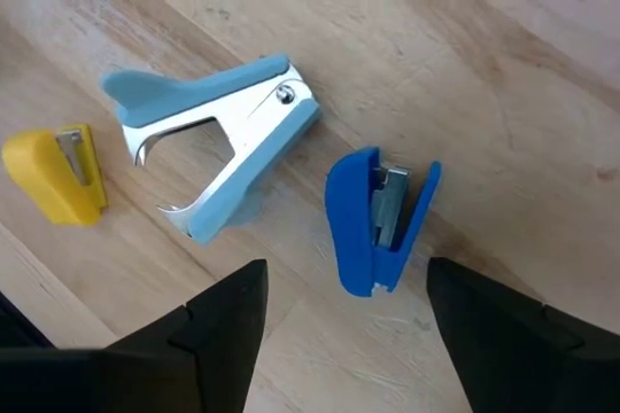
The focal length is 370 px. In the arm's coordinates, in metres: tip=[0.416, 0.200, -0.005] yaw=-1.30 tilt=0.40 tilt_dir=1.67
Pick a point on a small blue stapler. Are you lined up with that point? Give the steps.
Small blue stapler: pixel (365, 187)
Spot straight below the gripper: (348, 272)
Offset right in the image ≈ 0.007 m
Offset up in the image ≈ 0.028 m
Image right, in the arm's axes = (cos(yaw), sin(yaw)) = (cos(-1.30), sin(-1.30)) = (0.267, -0.964)
Image up, in the arm's axes = (-sin(yaw), cos(yaw)) = (0.964, 0.267)
Move = offset right × image right + offset up × image up = 0.007 × (0.267, -0.964) + 0.028 × (0.964, 0.267) = (0.029, 0.001) m
Target = tip + move = (0.416, 0.200) + (0.029, 0.001) = (0.445, 0.201) m
Length of the move = √(0.029² + 0.001²) = 0.029 m
Lined up (within 0.02 m)? 0.029 ≥ 0.02, so no
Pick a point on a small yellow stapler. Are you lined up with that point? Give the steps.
Small yellow stapler: pixel (49, 160)
Spot straight below the gripper: (348, 272)
Offset right in the image ≈ -0.106 m
Offset up in the image ≈ 0.028 m
Image right, in the arm's axes = (cos(yaw), sin(yaw)) = (cos(-1.30), sin(-1.30)) = (0.267, -0.964)
Image up, in the arm's axes = (-sin(yaw), cos(yaw)) = (0.964, 0.267)
Move = offset right × image right + offset up × image up = -0.106 × (0.267, -0.964) + 0.028 × (0.964, 0.267) = (-0.001, 0.110) m
Target = tip + move = (0.416, 0.200) + (-0.001, 0.110) = (0.415, 0.310) m
Length of the move = √((-0.001)² + 0.110²) = 0.110 m
Lined up (within 0.02 m)? 0.110 ≥ 0.02, so no
